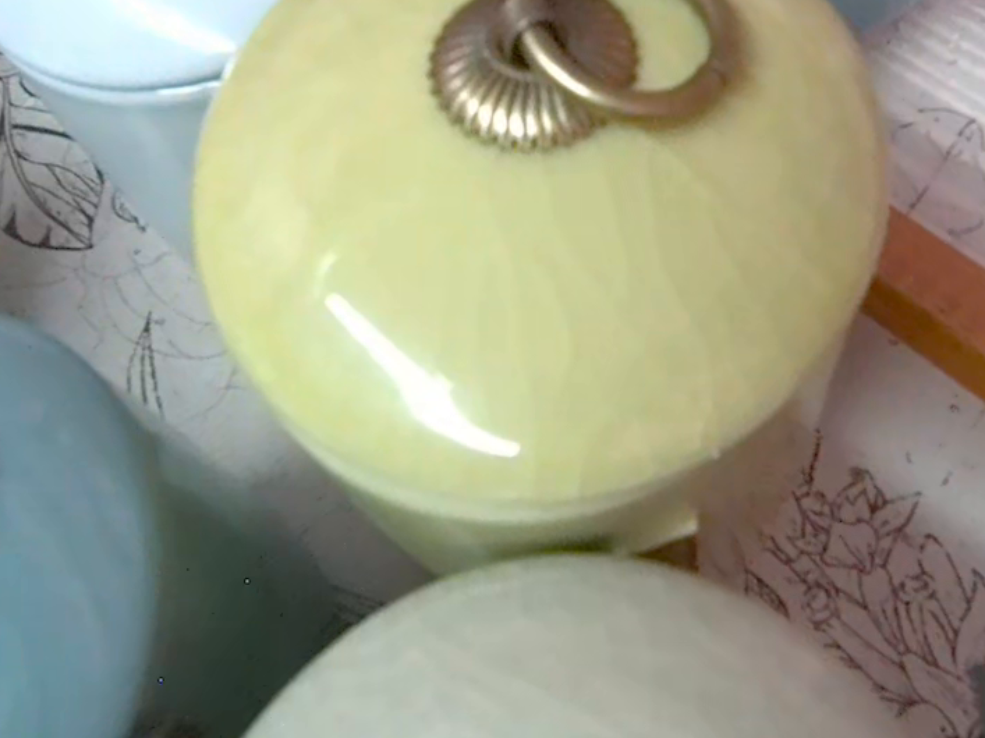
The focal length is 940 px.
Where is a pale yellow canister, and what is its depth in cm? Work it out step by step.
Position in the image: (539, 249)
Opposite edges: (198, 257), (884, 186)
Apparent size = √((884 - 198)² + (257 - 186)²) = 690 px
Physical size ≈ 7.6 cm
Distance from the camera = focal length · physical size / apparent size = 940 · 7.6 / 690 = 10.4 cm
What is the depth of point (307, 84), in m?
0.106
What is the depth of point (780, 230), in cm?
9.7
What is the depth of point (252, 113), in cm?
10.7
